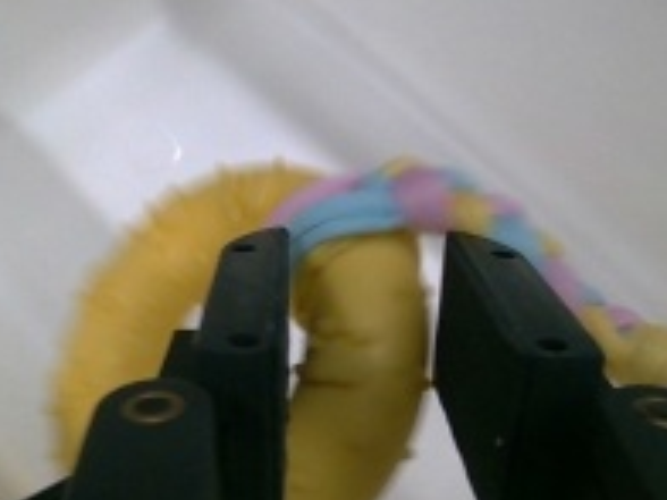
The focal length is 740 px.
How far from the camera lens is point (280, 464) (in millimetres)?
79

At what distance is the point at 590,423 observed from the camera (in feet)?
0.247

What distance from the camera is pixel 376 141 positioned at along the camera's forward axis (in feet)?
0.863

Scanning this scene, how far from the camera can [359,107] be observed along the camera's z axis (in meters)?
0.266

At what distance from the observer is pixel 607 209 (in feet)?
0.790

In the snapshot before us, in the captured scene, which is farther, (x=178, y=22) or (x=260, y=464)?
(x=178, y=22)

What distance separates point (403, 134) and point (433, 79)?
2.1 centimetres

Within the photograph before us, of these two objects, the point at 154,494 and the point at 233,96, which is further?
the point at 233,96

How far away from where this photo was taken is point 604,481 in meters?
0.072

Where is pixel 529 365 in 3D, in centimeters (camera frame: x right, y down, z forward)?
(1.9, 1.2, 7.4)

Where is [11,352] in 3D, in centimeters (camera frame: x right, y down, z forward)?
(-10.1, 3.2, 22.8)

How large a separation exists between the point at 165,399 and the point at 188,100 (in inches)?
8.11

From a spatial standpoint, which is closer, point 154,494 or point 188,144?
point 154,494

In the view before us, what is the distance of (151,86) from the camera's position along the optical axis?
0.263 metres

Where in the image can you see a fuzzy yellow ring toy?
(137, 314)

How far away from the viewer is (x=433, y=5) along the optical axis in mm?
238

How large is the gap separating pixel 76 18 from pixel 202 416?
21.1 centimetres
